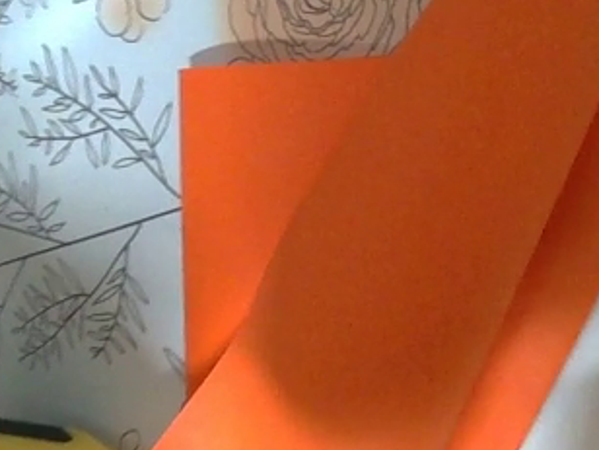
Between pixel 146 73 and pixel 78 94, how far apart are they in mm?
20

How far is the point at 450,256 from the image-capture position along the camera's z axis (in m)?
0.094

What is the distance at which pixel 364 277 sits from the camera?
9.8 cm

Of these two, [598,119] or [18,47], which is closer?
[598,119]

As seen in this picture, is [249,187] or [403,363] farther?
[249,187]

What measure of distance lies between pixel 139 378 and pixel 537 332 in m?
0.083

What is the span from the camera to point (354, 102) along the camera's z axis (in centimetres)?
11.2

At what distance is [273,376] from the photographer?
0.106 m

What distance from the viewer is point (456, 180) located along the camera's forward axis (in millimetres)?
93

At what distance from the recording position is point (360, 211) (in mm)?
98

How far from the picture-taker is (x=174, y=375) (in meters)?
0.143

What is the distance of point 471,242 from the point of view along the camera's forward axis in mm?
93

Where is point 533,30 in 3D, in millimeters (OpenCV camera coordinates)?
(27, -22, 88)

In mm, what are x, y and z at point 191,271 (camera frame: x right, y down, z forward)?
(-19, 8, 136)

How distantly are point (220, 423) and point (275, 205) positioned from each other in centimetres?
3.5

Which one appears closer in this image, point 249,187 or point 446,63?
point 446,63

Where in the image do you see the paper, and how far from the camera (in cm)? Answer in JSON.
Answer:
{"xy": [422, 281], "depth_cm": 9.5}

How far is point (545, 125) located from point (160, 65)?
74mm
